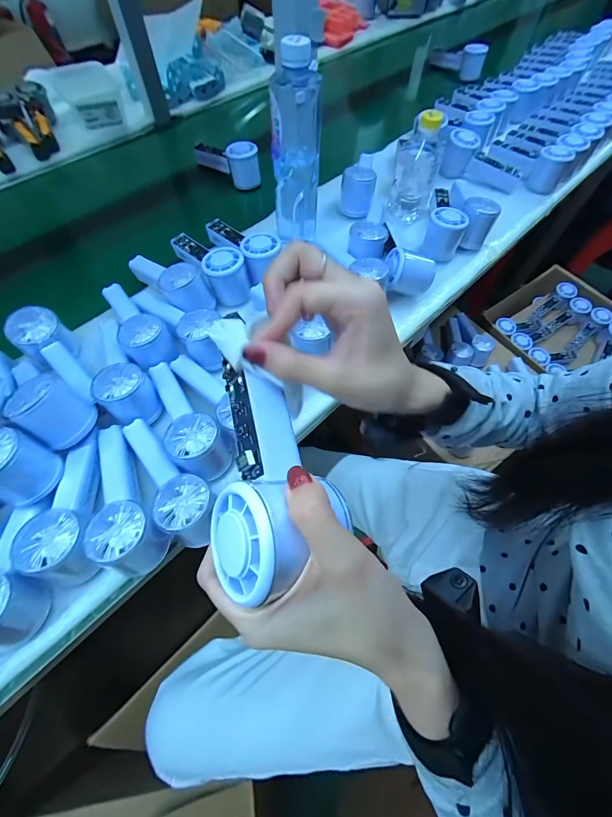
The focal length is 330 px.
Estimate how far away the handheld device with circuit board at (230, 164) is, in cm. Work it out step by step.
Endpoints: (196, 162), (259, 162)
Actual size ≈ 11.9 cm
Size in pixels = 259 − 196 = 63 px
Distance = focal length × actual size / size in pixels = 330 × 11.9 / 63 = 62.3 cm
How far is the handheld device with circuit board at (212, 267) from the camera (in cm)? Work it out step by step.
Endpoints: (180, 233), (244, 304)
Actual size ≈ 14.0 cm
Size in pixels = √((244 − 180)² + (304 − 233)²) = 96 px
Distance = focal length × actual size / size in pixels = 330 × 14.0 / 96 = 48.1 cm
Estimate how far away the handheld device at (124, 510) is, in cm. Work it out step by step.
Endpoints: (98, 434), (156, 567)
Actual size ≈ 14.6 cm
Size in pixels = √((156 − 98)² + (567 − 434)²) = 145 px
Distance = focal length × actual size / size in pixels = 330 × 14.6 / 145 = 33.2 cm
